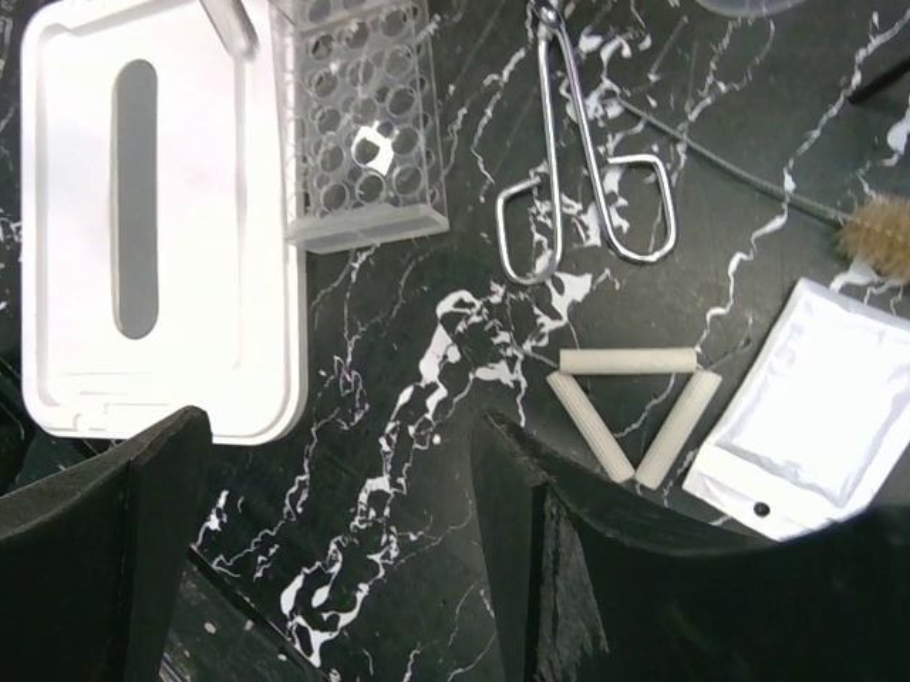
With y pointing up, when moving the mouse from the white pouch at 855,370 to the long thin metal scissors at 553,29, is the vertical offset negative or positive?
positive
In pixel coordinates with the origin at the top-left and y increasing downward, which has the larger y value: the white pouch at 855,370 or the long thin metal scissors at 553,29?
the white pouch
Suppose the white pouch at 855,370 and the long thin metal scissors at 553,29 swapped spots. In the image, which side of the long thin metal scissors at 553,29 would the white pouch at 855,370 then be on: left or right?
left
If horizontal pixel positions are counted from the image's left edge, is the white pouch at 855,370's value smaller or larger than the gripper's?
larger
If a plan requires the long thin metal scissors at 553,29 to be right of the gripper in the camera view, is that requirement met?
yes
